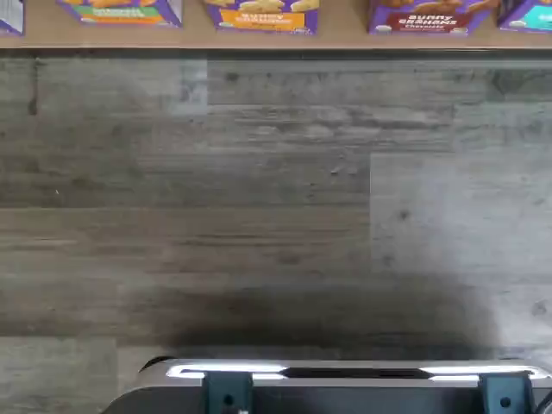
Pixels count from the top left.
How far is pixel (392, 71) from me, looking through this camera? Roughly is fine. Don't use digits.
Seventy-nine centimetres
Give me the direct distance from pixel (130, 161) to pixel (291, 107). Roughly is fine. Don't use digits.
Twenty-six centimetres
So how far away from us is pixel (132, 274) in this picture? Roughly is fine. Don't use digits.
Eighty centimetres
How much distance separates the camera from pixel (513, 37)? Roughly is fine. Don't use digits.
Seventy-two centimetres
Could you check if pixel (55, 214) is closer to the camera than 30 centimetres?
Nope
